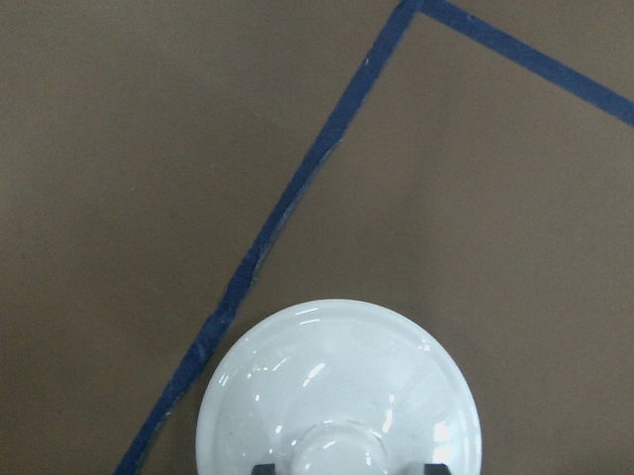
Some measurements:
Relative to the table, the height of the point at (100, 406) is 0.0 centimeters.
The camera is 19.3 centimeters above the table.
